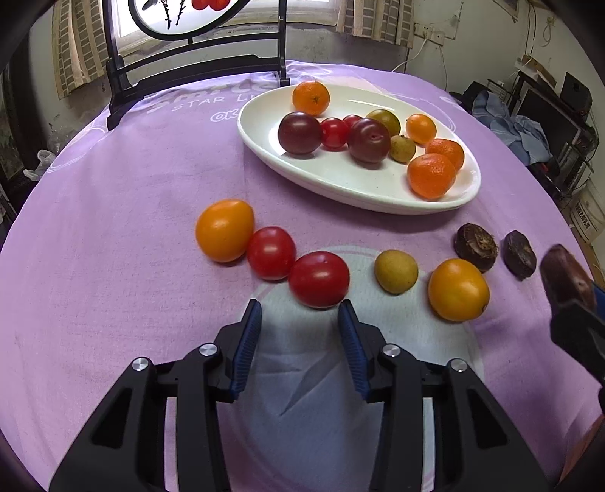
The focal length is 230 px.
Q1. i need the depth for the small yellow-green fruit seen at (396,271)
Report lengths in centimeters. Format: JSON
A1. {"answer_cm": 12}

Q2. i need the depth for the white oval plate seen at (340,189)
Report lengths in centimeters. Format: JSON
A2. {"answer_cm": 13}

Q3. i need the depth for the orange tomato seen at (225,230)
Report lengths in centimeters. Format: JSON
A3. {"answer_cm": 12}

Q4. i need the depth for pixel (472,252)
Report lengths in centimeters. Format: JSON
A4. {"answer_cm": 14}

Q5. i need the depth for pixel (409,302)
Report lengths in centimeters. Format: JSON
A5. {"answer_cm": 13}

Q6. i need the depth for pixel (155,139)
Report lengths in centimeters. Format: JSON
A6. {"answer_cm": 23}

